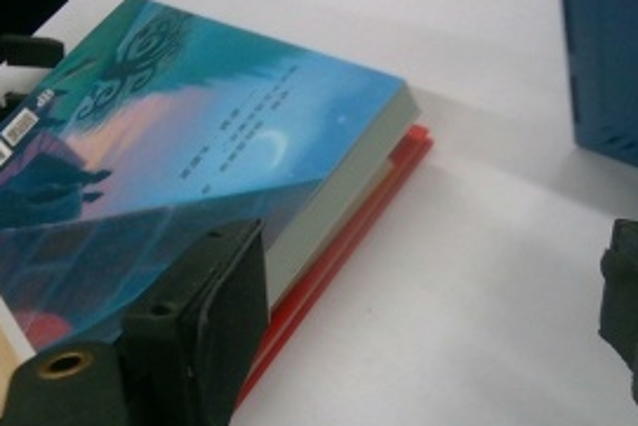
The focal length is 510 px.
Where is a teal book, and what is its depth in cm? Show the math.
Pixel: (196, 125)
Edges: (26, 333), (294, 46)
Size in pixels = √((294 − 26)² + (333 − 46)²) = 393 px
Physical size ≈ 16.6 cm
Distance = focal length × physical size / size in pixels = 510 × 16.6 / 393 = 21.5 cm
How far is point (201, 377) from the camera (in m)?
0.070
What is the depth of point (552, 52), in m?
0.237
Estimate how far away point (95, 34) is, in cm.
31.9
